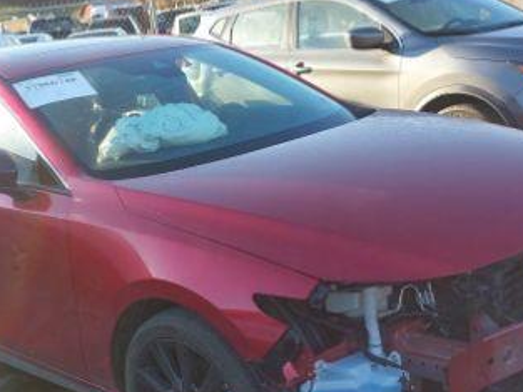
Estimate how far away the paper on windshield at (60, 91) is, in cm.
378.7
